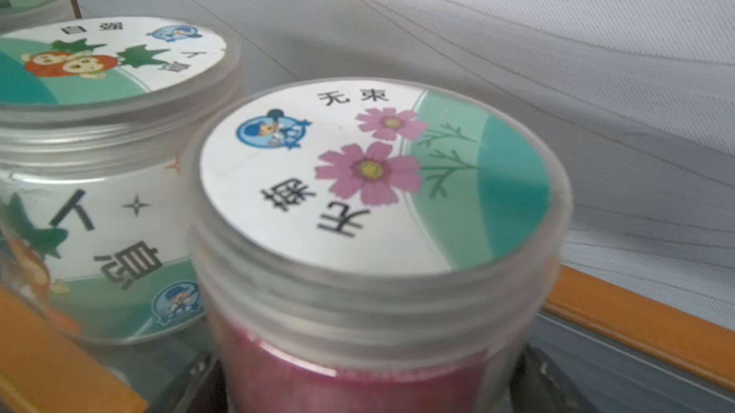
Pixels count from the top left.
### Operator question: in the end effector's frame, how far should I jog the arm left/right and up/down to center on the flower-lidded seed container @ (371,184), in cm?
0.1 cm right, 4.6 cm up

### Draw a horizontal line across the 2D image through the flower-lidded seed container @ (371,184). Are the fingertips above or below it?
below

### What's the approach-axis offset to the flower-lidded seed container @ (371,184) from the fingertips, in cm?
0.7 cm

